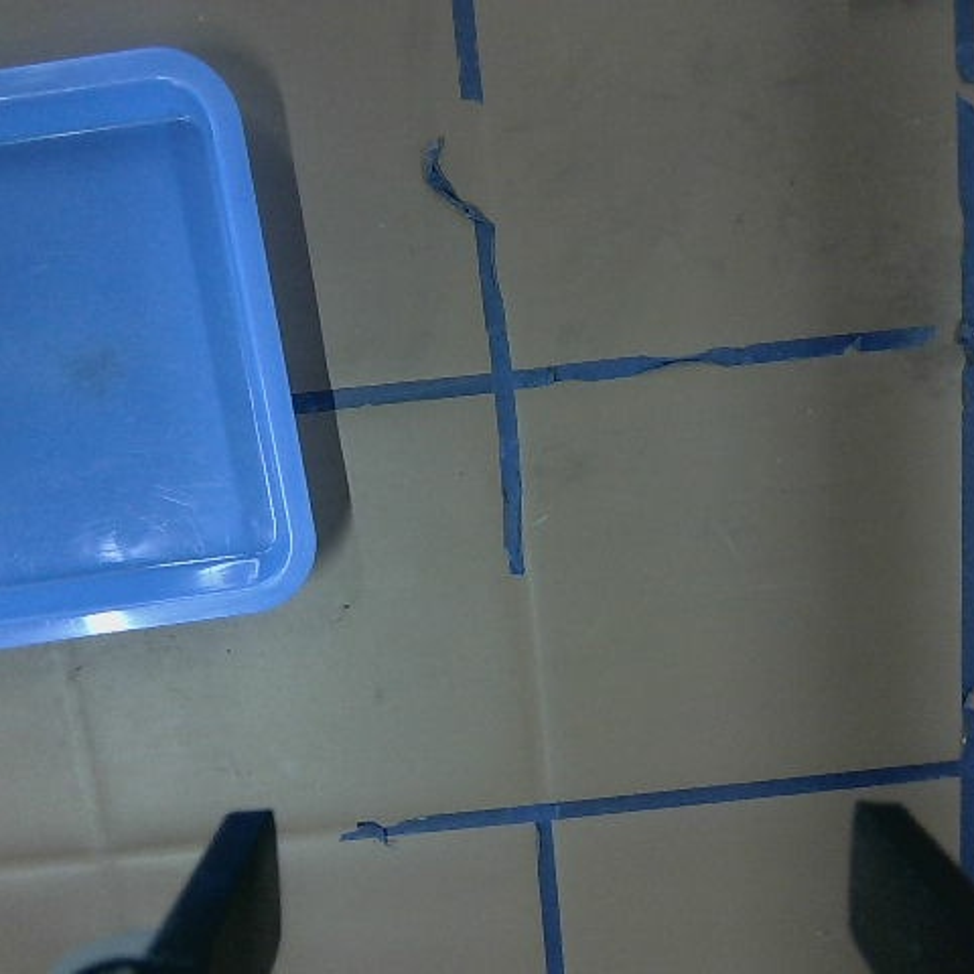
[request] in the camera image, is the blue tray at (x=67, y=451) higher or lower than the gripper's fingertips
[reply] In the camera image, the blue tray at (x=67, y=451) appears higher than the gripper's fingertips.
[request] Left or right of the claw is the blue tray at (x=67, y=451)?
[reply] The blue tray at (x=67, y=451) lies to the gripper's left.
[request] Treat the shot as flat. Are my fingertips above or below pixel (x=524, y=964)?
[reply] The fingertips appear above pixel (x=524, y=964) in the shot.
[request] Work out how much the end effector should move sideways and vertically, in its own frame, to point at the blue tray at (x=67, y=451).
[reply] To line the gripper up with the blue tray at (x=67, y=451) in its own frame, it should move 9.0 in left and 1.8 in up.
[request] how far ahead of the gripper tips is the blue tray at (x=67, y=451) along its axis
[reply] Only counting the approach direction, the blue tray at (x=67, y=451) is forward of the fingertip plane by 12.7 in.
